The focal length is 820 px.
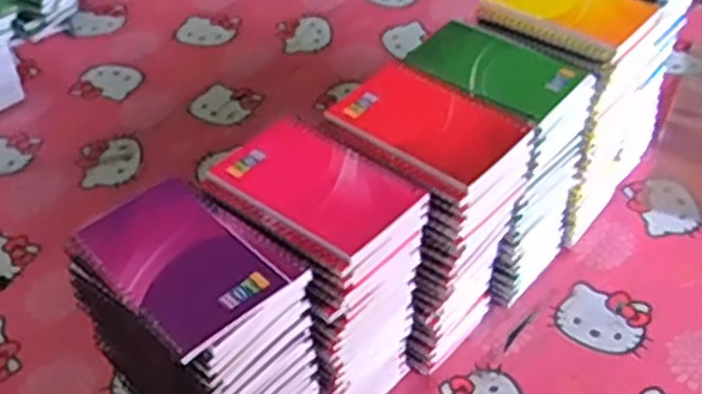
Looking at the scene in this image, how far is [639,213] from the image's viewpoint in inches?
34.53

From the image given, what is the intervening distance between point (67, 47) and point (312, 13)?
338 millimetres

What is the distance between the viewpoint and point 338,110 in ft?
2.07

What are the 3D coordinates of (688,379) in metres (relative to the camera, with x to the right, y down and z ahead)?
(0.304, 0.164, 0.719)

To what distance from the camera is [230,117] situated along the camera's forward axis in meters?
1.01

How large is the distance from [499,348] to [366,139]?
26.0 cm

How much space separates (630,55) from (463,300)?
0.889 feet

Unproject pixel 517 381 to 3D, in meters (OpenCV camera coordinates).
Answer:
(0.150, 0.166, 0.718)

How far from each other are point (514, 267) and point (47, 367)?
440mm

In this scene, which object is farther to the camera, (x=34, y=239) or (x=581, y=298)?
(x=34, y=239)

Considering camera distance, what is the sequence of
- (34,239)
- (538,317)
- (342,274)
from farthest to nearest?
(34,239), (538,317), (342,274)

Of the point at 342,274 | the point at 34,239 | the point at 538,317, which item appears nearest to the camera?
the point at 342,274

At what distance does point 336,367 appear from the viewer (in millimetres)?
595

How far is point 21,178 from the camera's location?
3.117 ft

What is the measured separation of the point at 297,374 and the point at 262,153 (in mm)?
160

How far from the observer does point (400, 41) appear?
112.0 cm

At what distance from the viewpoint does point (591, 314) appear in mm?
771

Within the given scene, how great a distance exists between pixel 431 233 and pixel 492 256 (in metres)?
0.15

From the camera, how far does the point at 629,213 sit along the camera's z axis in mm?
877

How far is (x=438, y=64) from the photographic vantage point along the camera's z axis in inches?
28.12

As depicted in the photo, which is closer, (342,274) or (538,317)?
(342,274)

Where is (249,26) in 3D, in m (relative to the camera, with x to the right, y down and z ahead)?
(-0.140, -0.234, 1.167)
